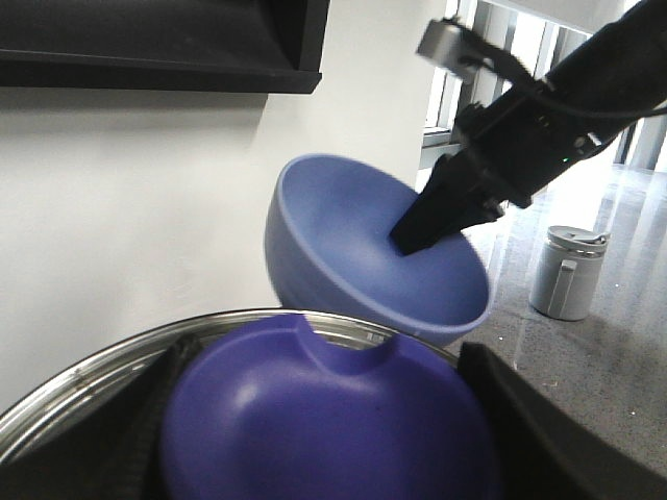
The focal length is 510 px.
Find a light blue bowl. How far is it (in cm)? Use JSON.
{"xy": [431, 292], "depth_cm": 34.2}
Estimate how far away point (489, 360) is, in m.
0.098
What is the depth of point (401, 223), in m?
0.362
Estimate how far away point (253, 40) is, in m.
0.468
